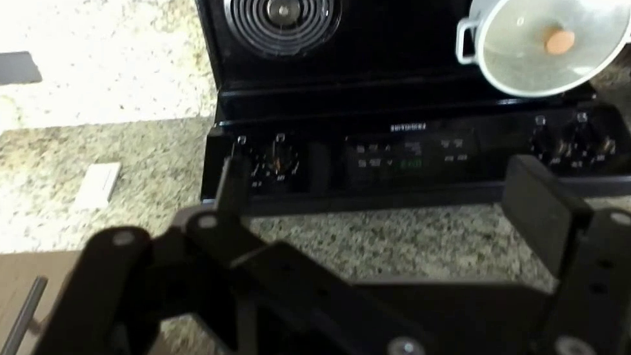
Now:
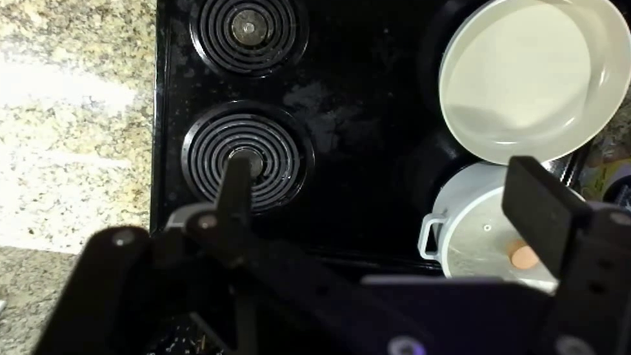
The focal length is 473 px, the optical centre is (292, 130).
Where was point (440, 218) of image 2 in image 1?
[474, 21]
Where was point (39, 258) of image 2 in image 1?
[135, 127]
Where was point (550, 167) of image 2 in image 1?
out of view
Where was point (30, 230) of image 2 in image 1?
[121, 106]
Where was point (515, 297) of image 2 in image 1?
on the gripper
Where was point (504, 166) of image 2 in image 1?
out of view
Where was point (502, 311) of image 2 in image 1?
on the gripper
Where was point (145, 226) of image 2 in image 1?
[212, 84]
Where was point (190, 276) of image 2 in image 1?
on the gripper
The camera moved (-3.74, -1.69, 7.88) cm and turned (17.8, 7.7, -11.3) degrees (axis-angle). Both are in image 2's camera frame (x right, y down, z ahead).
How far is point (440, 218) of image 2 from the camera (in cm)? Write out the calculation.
Match in image 1: (474, 21)
Lens distortion: small
Corrected for the turn = (474, 21) rotated by (-17.8, -7.7, 11.3) degrees = (405, 200)
Shift in x = 405 - 440 = -35 px
Pixels from centre = 405 - 292 = 113 px
Depth = (focal length * move right - pixels from centre * move ahead) / shift = (473 * (-3.74) - 113 * 7.88) / (-35) = (-1769.02 - 890.44) / (-35) = -2659.46 / (-35) = 76.0 cm
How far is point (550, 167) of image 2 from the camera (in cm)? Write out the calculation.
Match in image 1: out of view, so can't triangulate
Estimated depth ≈ 82.9 cm
